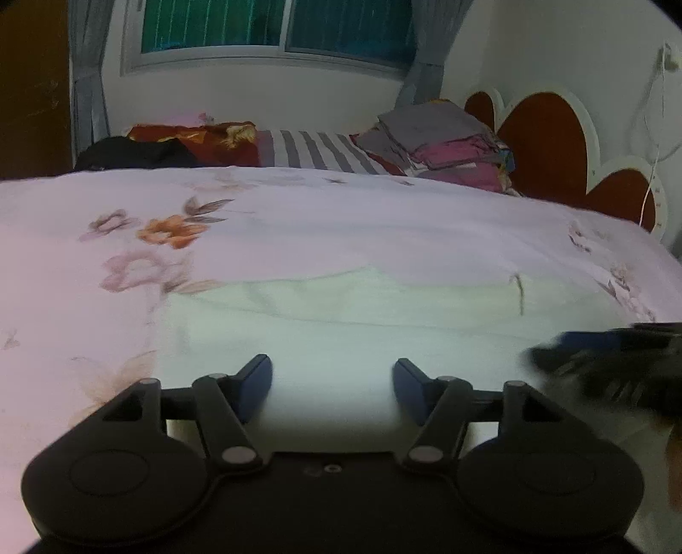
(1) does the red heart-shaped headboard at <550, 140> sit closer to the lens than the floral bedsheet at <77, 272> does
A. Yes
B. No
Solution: B
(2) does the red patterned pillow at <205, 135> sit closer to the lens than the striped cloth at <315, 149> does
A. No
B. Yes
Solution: B
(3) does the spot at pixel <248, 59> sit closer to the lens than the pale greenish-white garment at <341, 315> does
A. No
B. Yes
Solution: A
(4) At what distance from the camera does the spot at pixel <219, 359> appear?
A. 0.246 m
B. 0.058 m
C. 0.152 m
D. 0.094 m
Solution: C
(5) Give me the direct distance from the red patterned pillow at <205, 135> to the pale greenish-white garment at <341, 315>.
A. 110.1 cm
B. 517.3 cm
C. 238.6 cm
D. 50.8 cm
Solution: A
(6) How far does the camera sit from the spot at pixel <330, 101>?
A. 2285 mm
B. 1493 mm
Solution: B
